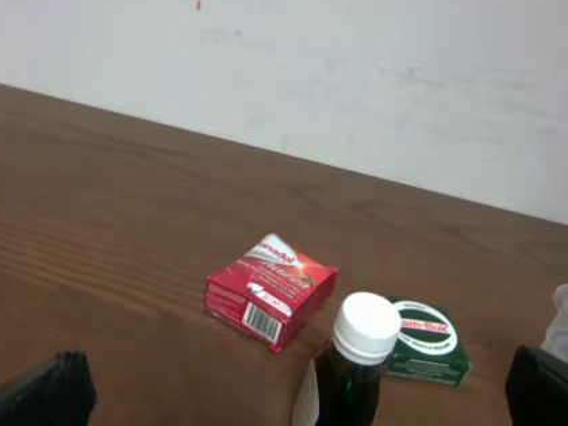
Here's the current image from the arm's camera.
Across, is the white cap bigger than 1.5 centimeters?
=> yep
i need the depth for the red box
=> about 32 centimeters
The red box: how wide?
=> about 7 centimeters
depth from camera for the bottle
=> about 21 centimeters
What is the depth value of the green packet?
=> about 31 centimeters
